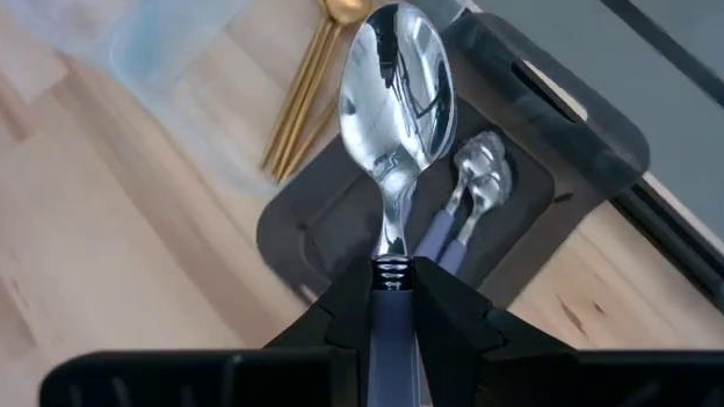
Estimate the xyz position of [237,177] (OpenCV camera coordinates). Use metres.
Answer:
(-0.096, -0.020, 0.291)

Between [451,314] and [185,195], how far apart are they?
0.267 m

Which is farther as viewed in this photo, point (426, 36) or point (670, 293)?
point (670, 293)

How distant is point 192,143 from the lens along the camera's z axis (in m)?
0.296

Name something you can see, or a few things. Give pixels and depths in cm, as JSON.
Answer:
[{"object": "silver spoon", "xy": [396, 82], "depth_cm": 10.0}]

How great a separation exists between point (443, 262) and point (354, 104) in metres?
0.191

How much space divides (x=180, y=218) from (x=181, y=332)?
0.273ft

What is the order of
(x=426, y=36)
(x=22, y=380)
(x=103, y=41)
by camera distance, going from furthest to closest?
(x=103, y=41)
(x=22, y=380)
(x=426, y=36)

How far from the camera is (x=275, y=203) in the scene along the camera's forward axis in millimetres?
287

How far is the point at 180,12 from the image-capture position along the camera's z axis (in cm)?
31.7

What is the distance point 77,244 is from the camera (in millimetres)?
280

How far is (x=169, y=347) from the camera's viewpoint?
10.49 inches

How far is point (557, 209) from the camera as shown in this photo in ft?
0.934

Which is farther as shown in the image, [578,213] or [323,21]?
[323,21]

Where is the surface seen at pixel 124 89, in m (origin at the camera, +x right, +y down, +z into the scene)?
(-0.193, -0.092, 0.304)

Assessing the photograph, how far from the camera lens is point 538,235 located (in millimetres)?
281

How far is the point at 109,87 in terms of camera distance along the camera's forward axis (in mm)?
305

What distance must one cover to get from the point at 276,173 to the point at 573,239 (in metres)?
0.232
